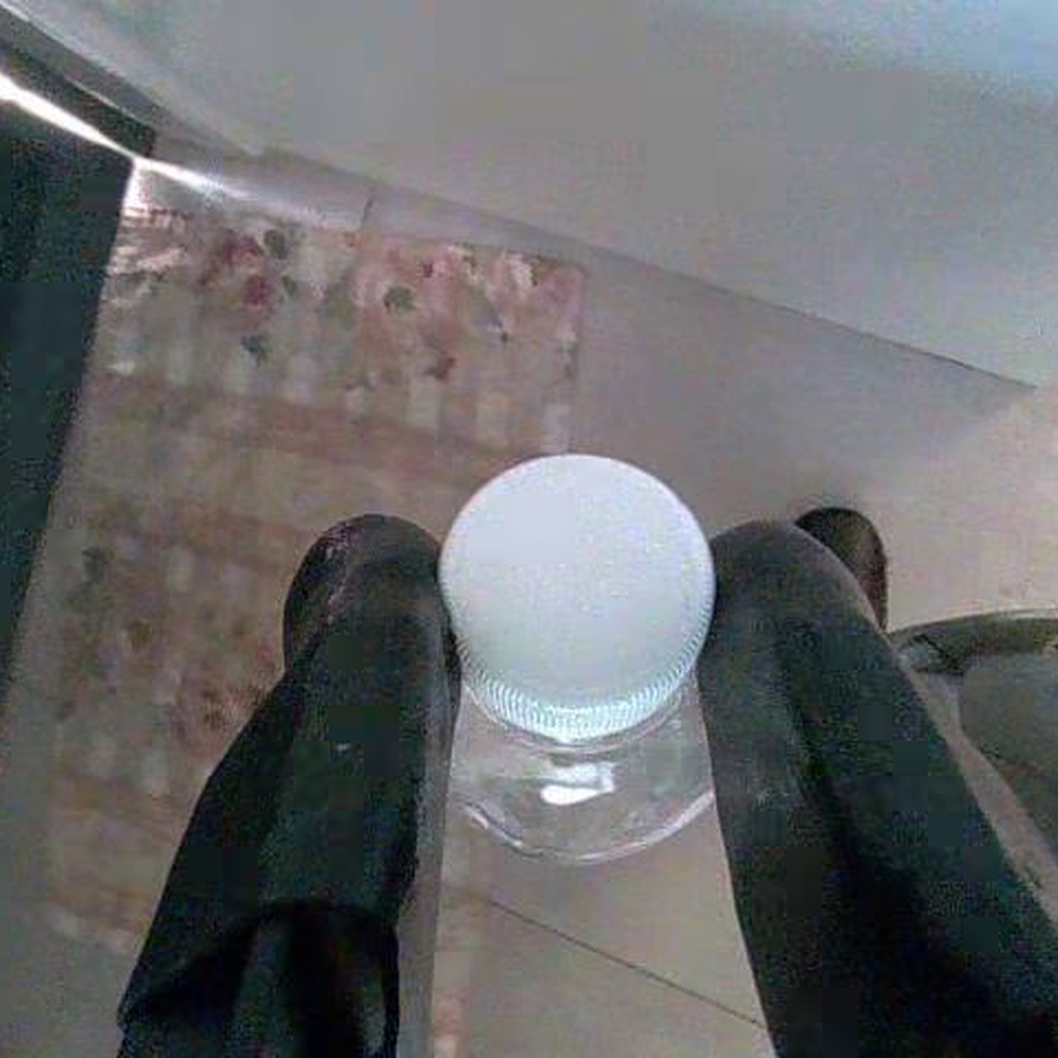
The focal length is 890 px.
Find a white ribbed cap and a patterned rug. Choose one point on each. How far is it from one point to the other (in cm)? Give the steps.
White ribbed cap: at (576, 560), depth ≈ 9.0 cm
Patterned rug: at (292, 375), depth ≈ 68.5 cm
Offset across the image ≈ 21.6 cm
Depth offset = 68.5 − 9.0 = 59.5 cm
Straight-line distance = √(offset across the image² + depth offset²) = √(21.6² + 59.5²) = 63.3 cm
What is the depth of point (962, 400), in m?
0.583
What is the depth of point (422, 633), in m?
0.077
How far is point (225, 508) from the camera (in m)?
0.707
